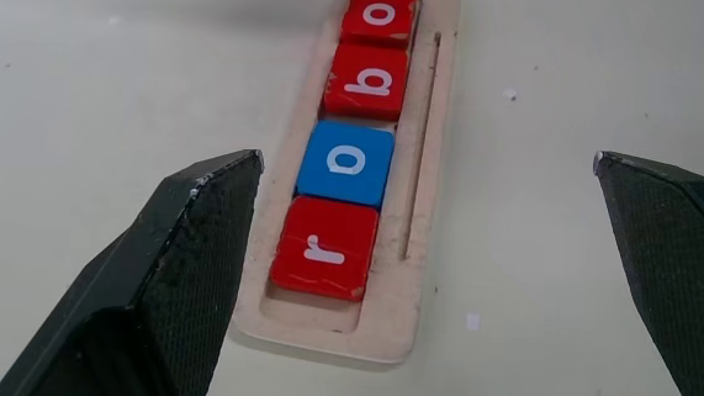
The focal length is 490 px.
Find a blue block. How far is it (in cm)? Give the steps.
Pixel: (345, 163)
Endpoints: (304, 155), (388, 171)
Size in the image = √((388 − 304)² + (171 − 155)²) = 86 px
True size ≈ 3.1 cm
Depth = focal length × true size ÷ size in the image = 490 × 3.1 ÷ 86 = 17.7 cm
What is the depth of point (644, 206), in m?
0.084
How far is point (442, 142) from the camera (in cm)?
19.0
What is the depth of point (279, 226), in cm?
16.8
